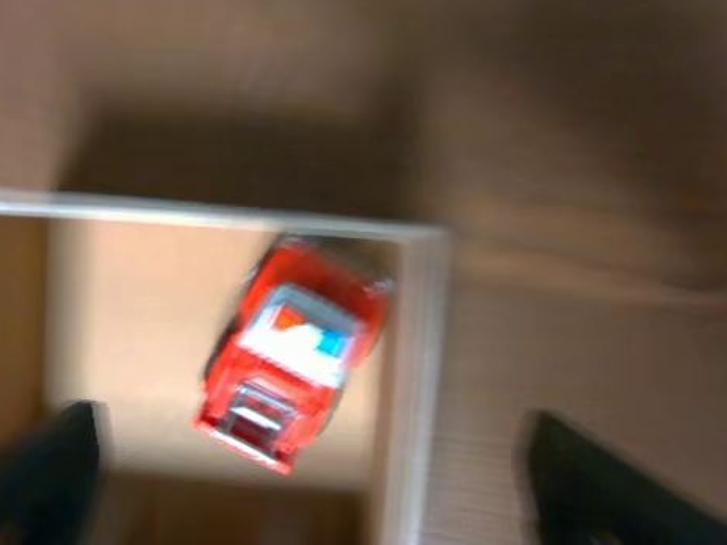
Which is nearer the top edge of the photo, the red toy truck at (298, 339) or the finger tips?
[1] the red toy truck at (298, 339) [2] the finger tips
1
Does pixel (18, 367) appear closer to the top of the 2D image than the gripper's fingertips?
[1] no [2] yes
2
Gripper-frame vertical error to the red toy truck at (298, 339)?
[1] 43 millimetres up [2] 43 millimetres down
2
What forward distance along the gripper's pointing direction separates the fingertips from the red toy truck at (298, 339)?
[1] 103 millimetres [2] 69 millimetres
1
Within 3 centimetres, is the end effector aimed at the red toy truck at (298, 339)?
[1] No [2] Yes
1
